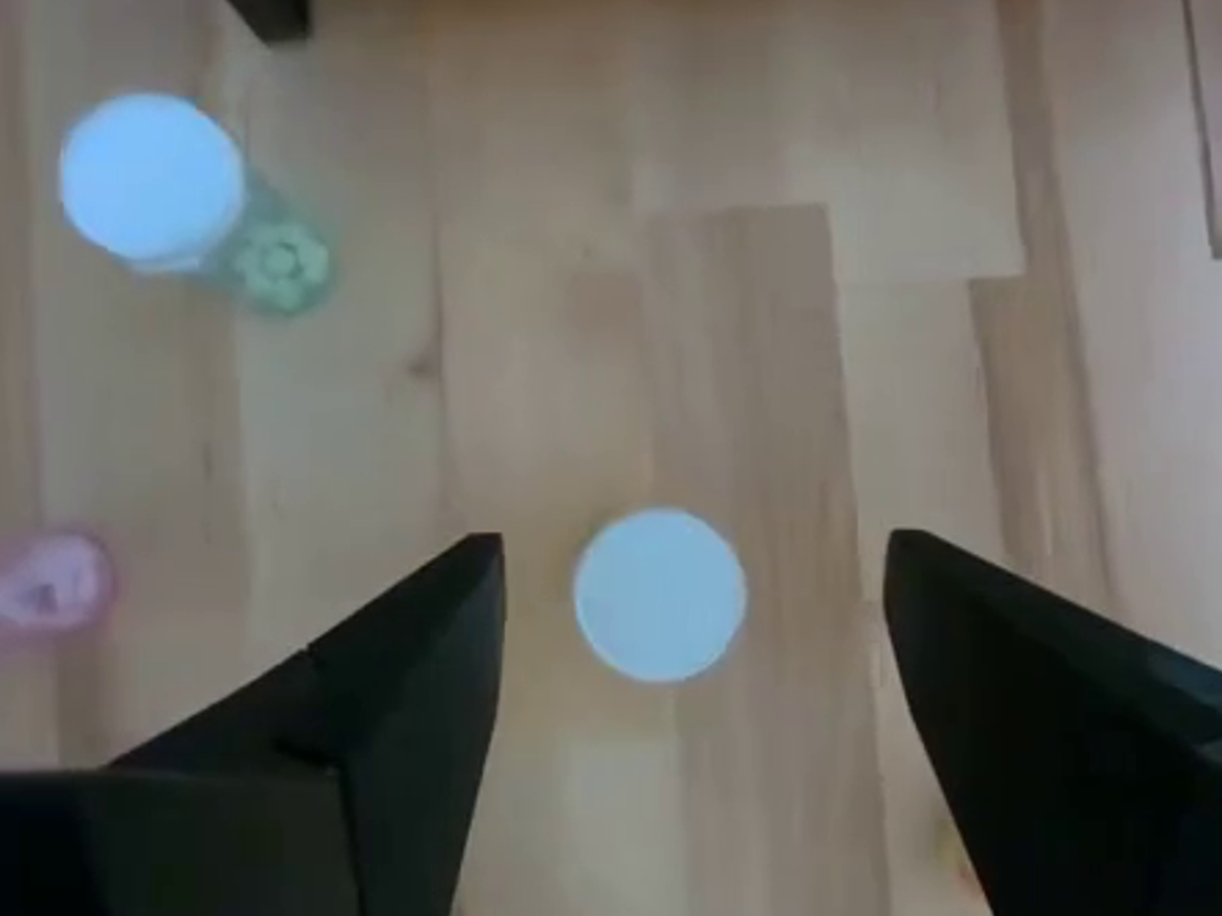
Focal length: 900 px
The physical width of the white-capped bottle at (x=663, y=597) comes out to 2.7 centimetres.
Going straight from the greenish bottle at (x=153, y=180) to the white-capped bottle at (x=663, y=597) covers 10.3 centimetres.
